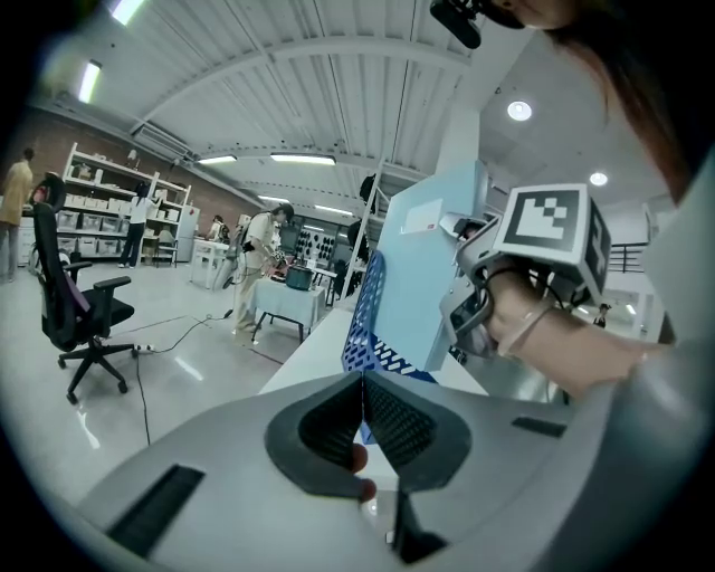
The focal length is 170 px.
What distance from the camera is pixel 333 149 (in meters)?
2.41

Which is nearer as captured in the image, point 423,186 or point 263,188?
point 423,186

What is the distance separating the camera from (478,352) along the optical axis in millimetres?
151

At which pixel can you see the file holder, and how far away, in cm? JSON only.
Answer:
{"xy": [369, 324], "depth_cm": 32.1}

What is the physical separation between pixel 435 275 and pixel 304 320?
1.50m

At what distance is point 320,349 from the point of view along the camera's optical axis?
475 millimetres

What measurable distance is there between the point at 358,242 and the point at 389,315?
1060mm

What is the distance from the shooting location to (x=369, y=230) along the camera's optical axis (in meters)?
1.72

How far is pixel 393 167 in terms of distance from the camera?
1216mm

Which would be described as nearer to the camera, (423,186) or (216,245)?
(423,186)

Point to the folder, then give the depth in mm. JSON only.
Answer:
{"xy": [430, 263], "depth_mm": 231}

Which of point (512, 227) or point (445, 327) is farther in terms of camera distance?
point (445, 327)

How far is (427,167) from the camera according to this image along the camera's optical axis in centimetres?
227.6

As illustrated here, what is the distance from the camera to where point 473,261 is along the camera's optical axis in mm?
122

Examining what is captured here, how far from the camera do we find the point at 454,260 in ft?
0.62

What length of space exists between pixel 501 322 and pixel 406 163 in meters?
3.13

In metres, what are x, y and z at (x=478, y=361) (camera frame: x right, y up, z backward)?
(1.681, -1.036, -1.987)

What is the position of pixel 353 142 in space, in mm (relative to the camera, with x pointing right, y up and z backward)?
(-96, 2279, -2144)

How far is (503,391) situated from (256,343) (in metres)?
2.77
